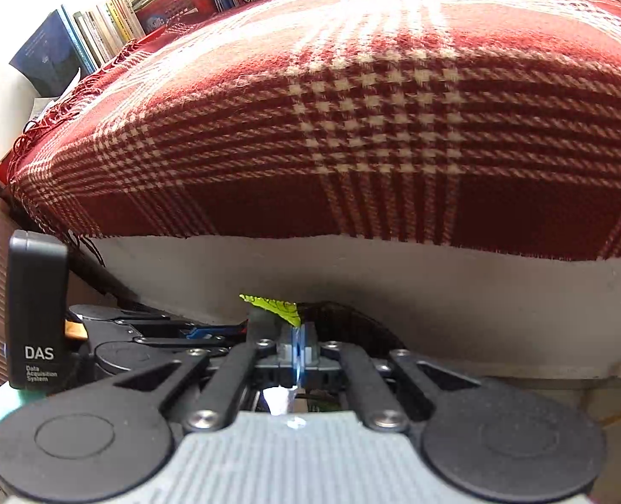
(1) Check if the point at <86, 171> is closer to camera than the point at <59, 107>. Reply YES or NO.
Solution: YES
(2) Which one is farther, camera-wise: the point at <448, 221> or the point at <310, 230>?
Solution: The point at <310, 230>
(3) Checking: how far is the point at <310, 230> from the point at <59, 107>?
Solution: 51.4 cm
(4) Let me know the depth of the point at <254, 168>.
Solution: 20.8 cm
